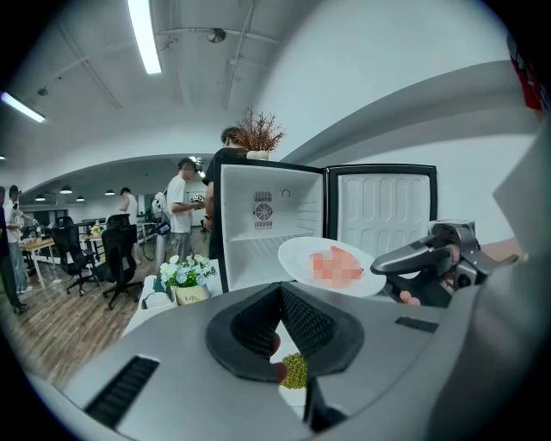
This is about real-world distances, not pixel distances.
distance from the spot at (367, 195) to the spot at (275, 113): 123 centimeters
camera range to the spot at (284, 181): 61 centimeters
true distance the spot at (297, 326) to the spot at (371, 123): 77 centimeters
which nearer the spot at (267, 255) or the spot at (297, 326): the spot at (297, 326)
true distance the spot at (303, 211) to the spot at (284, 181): 17 centimeters
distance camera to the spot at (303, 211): 63 centimeters
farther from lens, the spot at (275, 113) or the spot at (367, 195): the spot at (275, 113)
